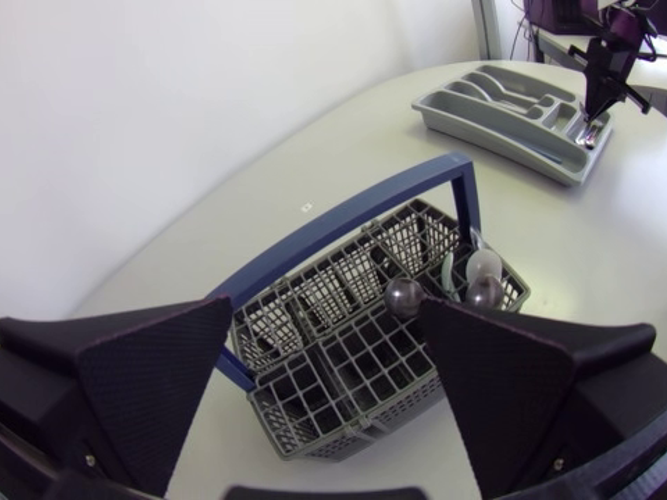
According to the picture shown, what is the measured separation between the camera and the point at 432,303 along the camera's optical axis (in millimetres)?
102

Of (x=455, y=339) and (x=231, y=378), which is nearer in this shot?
(x=455, y=339)

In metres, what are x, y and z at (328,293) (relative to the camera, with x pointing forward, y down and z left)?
(0.276, 0.039, 0.004)

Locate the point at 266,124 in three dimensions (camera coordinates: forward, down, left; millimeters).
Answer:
(708, -303, 163)

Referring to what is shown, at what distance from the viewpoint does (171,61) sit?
19.67 inches

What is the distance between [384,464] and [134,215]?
67.2 centimetres

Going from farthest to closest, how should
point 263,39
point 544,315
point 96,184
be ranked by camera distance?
point 263,39, point 96,184, point 544,315

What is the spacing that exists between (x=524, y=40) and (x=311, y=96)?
45.66 inches

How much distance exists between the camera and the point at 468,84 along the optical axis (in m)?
0.560

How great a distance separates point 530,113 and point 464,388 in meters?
0.600

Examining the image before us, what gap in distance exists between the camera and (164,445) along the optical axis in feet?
0.196

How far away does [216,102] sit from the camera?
60.6cm

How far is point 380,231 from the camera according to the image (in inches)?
11.52

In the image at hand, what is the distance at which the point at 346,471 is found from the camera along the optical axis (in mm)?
259

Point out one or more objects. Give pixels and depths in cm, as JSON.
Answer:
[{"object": "blue handle", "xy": [352, 224], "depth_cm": 16.9}]

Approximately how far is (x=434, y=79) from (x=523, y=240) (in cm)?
58.8

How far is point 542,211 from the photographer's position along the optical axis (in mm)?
375

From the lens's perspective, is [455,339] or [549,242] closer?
[455,339]
